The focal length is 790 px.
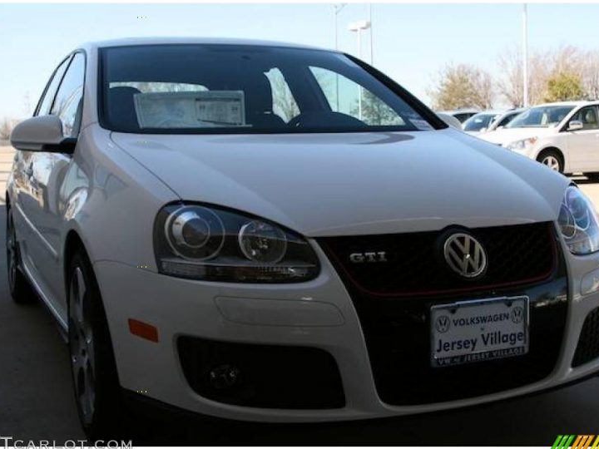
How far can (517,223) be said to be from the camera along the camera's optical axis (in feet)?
8.20

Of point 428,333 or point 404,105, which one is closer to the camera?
point 428,333

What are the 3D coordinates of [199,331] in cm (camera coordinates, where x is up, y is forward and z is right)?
(-30, 225, -29)

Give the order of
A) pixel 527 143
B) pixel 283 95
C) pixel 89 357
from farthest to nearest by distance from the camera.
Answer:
pixel 527 143, pixel 283 95, pixel 89 357

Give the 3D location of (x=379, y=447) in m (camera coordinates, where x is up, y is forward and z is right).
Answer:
(-0.76, 2.69, 0.27)

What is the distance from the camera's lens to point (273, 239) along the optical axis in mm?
2327

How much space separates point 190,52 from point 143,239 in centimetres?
159

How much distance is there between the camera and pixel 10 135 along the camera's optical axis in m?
3.53

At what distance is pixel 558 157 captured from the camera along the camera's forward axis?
14444 mm

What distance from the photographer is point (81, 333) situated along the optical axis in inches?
114

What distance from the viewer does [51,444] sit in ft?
9.30

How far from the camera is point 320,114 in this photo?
3.58 m

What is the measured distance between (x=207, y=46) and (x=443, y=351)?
213 centimetres

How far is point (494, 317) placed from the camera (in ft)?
7.82

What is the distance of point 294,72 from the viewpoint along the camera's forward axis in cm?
388

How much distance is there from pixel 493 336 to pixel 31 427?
1.77 meters

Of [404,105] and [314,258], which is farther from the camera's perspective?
[404,105]

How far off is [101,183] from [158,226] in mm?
480

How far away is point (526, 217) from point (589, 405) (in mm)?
1061

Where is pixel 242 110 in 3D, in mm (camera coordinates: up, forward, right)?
(505, 3492, -252)

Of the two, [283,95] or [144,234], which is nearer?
[144,234]

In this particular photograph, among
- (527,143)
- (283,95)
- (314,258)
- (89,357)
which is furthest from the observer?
(527,143)

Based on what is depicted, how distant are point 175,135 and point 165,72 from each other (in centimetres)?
63
